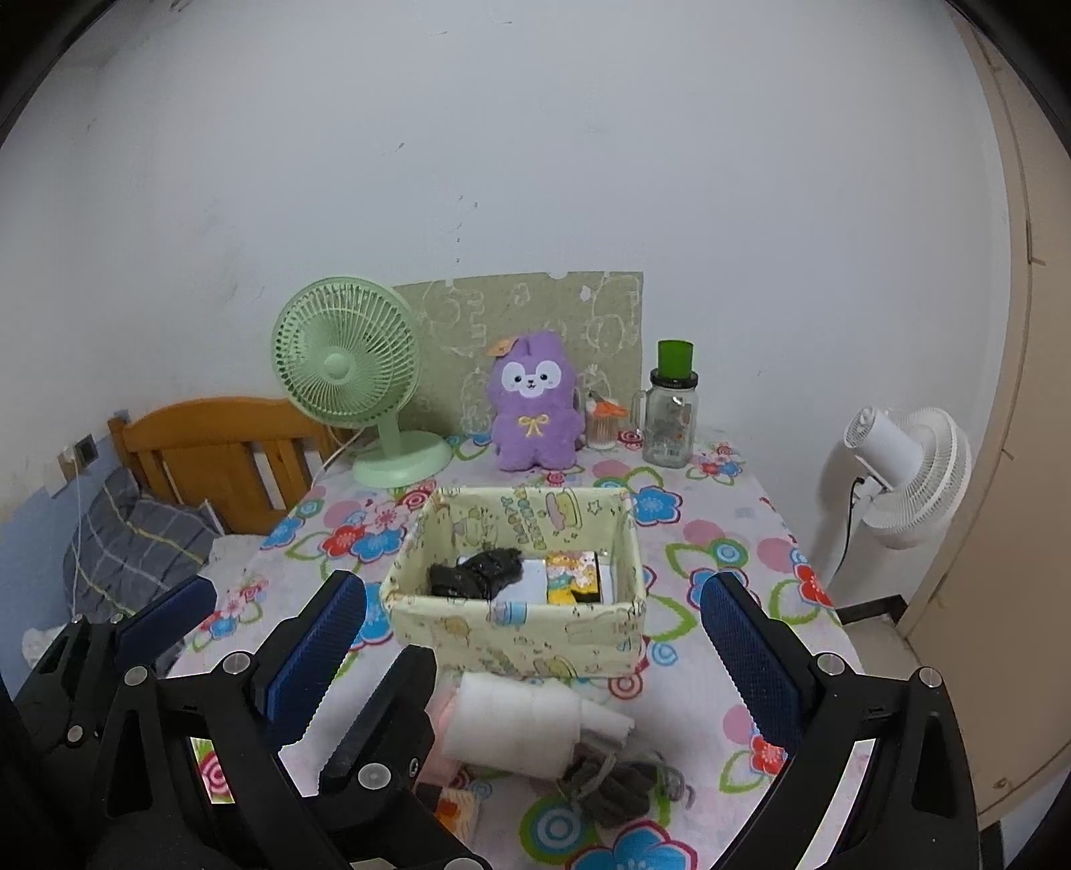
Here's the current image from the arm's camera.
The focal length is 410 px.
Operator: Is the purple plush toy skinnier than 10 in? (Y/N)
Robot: Y
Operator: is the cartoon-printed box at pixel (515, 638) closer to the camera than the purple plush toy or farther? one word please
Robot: closer
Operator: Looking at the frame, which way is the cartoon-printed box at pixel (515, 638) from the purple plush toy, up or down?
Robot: down
